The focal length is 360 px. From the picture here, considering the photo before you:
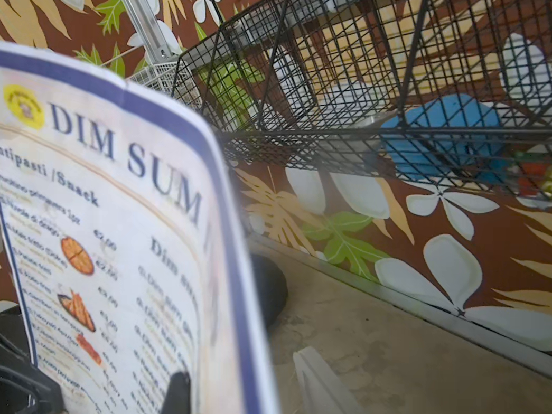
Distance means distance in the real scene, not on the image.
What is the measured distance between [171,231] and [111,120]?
0.109ft

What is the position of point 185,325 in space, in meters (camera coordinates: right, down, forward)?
(-0.025, 0.030, 0.096)

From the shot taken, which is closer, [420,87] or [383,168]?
[383,168]

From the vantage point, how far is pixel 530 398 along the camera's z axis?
0.412 meters

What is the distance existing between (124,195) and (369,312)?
499mm

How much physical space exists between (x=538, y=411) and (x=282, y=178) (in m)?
0.401

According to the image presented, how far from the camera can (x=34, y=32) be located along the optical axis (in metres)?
0.547

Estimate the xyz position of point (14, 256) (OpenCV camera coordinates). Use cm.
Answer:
(-11.6, 2.1, 13.7)

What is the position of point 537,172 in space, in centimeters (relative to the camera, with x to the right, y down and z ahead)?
(11.6, -1.6, 20.0)

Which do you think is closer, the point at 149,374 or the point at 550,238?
the point at 149,374

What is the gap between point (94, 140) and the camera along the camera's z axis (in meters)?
0.095

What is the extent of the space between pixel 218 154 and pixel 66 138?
5.8 cm

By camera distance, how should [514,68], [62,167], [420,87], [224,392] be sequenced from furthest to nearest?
1. [420,87]
2. [514,68]
3. [62,167]
4. [224,392]

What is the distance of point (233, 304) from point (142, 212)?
0.048 metres

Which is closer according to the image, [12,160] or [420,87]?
[12,160]

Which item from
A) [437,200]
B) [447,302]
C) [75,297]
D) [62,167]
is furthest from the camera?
[447,302]

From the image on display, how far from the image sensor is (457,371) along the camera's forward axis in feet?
1.479

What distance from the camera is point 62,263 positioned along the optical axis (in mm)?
129

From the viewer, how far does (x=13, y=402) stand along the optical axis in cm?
18.9

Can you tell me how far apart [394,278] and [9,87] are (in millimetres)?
568

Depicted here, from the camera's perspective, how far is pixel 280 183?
2.201 ft

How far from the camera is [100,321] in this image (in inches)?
5.19

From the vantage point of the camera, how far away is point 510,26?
301mm
